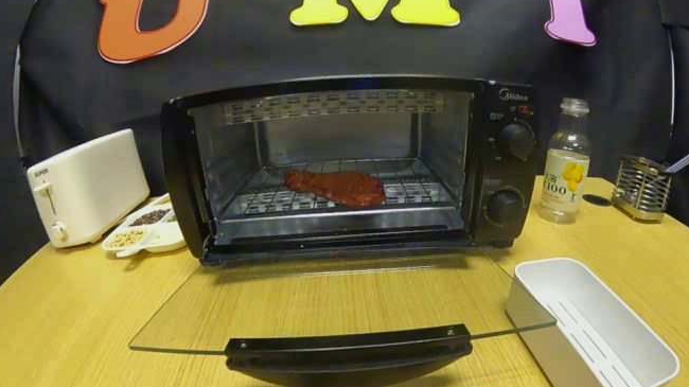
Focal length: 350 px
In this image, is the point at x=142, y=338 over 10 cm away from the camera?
Yep.
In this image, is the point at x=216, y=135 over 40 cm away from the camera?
Nope.
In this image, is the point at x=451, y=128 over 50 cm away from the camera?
Nope.
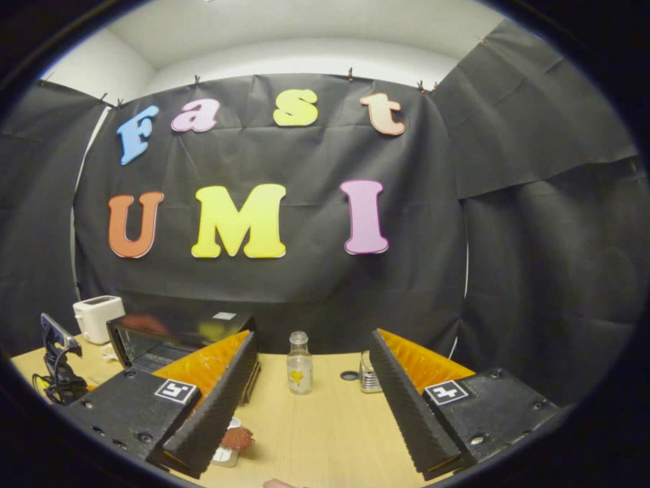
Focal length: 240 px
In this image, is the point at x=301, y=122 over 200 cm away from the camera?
Nope.
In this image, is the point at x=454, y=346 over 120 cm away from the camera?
Nope.
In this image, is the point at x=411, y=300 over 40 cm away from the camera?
Yep.
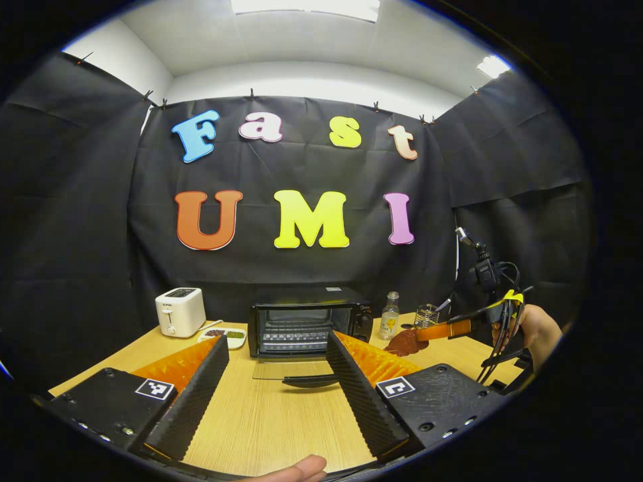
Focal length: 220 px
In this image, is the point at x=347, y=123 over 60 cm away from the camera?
Yep.
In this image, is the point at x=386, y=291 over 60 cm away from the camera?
Yep.
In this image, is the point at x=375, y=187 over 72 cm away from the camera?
Yep.
